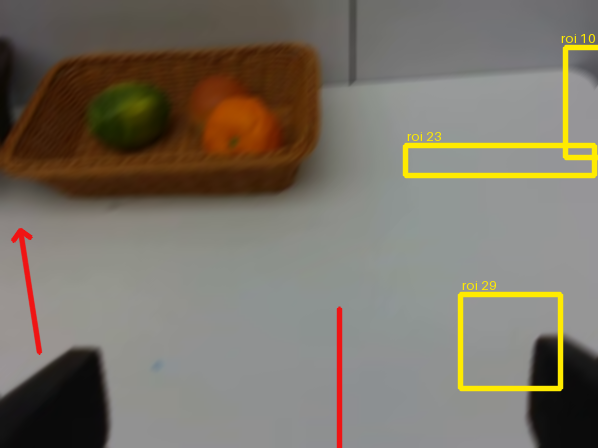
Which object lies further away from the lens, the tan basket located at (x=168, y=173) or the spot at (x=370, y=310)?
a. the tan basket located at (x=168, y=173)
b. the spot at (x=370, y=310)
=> a
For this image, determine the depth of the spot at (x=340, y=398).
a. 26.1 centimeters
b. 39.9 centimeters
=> b
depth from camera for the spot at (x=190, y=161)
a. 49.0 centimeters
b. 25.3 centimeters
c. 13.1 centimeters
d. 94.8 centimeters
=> a
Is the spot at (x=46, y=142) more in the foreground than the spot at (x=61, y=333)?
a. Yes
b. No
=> b
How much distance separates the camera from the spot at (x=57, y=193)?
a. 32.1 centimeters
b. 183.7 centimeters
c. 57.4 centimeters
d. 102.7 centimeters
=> c
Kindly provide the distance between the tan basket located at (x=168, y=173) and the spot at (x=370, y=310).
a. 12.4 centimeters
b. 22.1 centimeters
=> b
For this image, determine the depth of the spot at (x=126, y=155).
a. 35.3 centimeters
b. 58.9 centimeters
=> b
